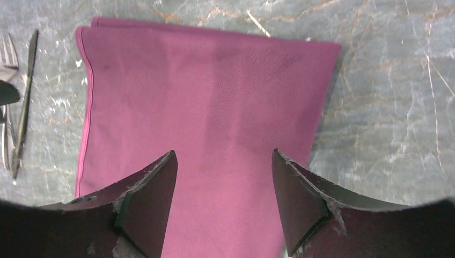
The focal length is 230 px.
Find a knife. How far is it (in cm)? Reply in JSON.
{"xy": [34, 41], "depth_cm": 30.1}
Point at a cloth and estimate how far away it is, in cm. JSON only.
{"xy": [211, 94], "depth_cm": 20.7}
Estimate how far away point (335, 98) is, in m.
0.169
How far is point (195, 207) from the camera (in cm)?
22.2
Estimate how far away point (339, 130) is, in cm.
16.9
